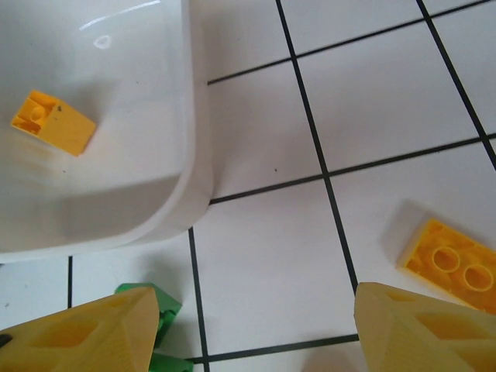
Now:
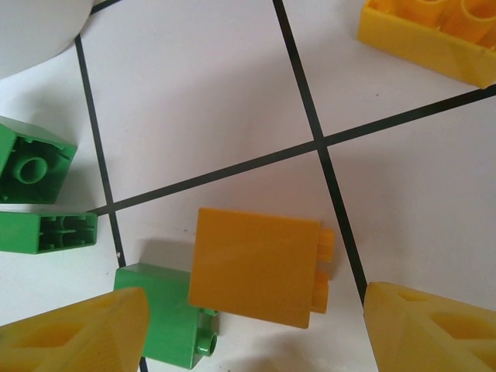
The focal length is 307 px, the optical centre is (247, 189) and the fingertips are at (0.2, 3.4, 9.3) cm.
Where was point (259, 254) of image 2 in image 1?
out of view
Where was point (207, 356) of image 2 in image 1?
out of view
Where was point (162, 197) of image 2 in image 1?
[249, 357]
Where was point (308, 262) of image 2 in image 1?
out of view
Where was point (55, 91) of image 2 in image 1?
[168, 259]
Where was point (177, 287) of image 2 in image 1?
out of view
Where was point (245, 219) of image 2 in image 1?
out of view
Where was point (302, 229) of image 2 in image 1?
out of view
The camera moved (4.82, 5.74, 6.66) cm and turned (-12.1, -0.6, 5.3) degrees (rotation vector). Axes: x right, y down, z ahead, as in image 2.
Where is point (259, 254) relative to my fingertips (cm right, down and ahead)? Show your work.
Same point in image 1: out of view, so can't triangulate
Depth by eye ≈ 9.7 cm
Right of the camera = (x - centre x) * depth / focal length = (259 - 247) * 9.7 / 307 = 0.4 cm
Down from the camera = (y - centre y) * depth / focal length = (254 - 189) * 9.7 / 307 = 2.1 cm
From the fingertips = (right, down, depth) - fingertips = (0.4, 2.1, 9.7) - (0.2, 3.4, 9.3) = (0.2, -1.3, 0.4) cm
Between the fingers? maybe
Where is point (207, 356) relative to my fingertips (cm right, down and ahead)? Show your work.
Same point in image 1: out of view, so can't triangulate
Depth by eye ≈ 11.9 cm
Right of the camera = (x - centre x) * depth / focal length = (207 - 247) * 11.9 / 307 = -1.6 cm
Down from the camera = (y - centre y) * depth / focal length = (356 - 189) * 11.9 / 307 = 6.5 cm
From the fingertips = (right, down, depth) - fingertips = (-1.6, 6.5, 11.9) - (0.2, 3.4, 9.3) = (-1.8, 3.1, 2.6) cm
Between the fingers? no
